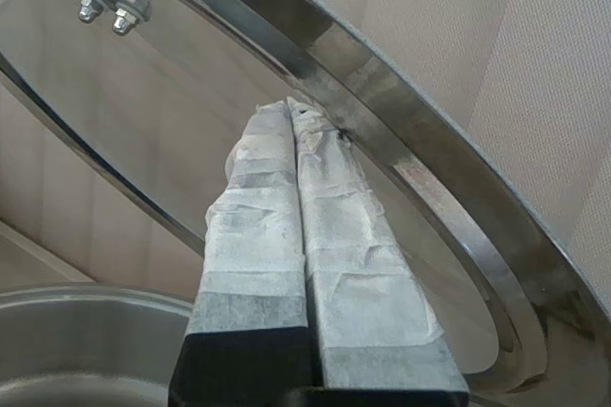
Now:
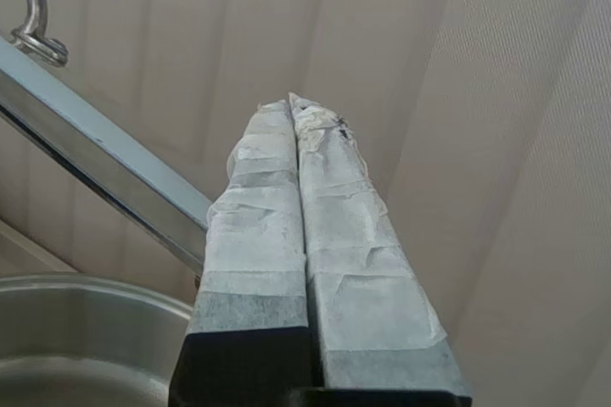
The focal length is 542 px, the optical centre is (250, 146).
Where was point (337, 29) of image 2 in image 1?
[393, 14]
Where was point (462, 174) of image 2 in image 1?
[539, 168]
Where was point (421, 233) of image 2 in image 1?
hidden
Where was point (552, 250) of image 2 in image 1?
out of view
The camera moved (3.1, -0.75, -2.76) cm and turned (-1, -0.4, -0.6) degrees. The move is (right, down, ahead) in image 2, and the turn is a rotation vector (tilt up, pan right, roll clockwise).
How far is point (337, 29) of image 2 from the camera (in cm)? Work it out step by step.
In image 1: (393, 14)
Lens distortion: small
Corrected for the turn = (393, 14) rotated by (1, 0.4, 0.6) degrees = (399, 5)
Shift in x = 399 - 337 = 62 px
Pixels from centre = 399 - 250 = 149 px
Depth = (focal length · move right - pixels from centre · move ahead) / shift = (542 · 3.1 - 149 · (-2.76)) / 62 = (1680.2 - (-411.24)) / 62 = 2091.44 / 62 = 33.7 cm
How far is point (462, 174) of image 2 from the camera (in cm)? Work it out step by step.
In image 1: (539, 168)
Lens distortion: small
Corrected for the turn = (539, 168) rotated by (1, 0.4, 0.6) degrees = (544, 162)
Shift in x = 544 - 462 = 82 px
Pixels from centre = 544 - 250 = 294 px
Depth = (focal length · move right - pixels from centre · move ahead) / shift = (542 · 3.1 - 294 · (-2.76)) / 82 = (1680.2 - (-811.44)) / 82 = 2491.64 / 82 = 30.4 cm
